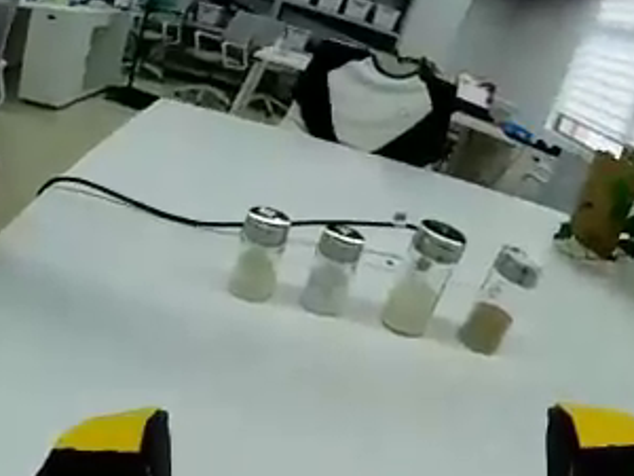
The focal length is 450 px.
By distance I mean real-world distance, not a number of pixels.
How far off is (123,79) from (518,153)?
354.4 cm

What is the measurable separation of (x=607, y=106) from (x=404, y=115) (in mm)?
2921

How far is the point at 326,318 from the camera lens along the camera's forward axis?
0.467 m

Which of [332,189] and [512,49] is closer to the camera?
[332,189]

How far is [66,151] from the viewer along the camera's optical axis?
2.395 meters

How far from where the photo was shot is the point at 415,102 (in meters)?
1.217

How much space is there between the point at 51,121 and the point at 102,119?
0.435 metres

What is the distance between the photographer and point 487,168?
336.8 cm

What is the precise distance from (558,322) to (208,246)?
1.712 feet

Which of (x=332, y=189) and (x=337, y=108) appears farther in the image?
(x=337, y=108)

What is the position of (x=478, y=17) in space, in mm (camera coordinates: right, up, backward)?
(1931, 2689, -4702)

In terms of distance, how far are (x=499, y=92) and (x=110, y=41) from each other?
4.290 m

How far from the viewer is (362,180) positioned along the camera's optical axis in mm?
942

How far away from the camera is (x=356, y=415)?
35.3 cm

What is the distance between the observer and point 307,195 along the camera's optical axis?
768 mm

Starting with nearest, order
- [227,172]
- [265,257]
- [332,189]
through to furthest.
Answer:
[265,257], [227,172], [332,189]

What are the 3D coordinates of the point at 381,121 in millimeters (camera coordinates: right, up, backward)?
(181, 331, -1227)

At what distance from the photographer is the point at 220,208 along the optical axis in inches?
24.60

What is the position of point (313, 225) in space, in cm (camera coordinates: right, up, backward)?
(-0.5, 1.9, -66.3)

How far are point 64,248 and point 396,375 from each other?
0.368 m

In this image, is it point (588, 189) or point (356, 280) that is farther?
point (588, 189)

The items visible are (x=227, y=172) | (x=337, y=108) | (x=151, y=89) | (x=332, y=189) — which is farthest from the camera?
(x=151, y=89)

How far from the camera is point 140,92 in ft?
11.999
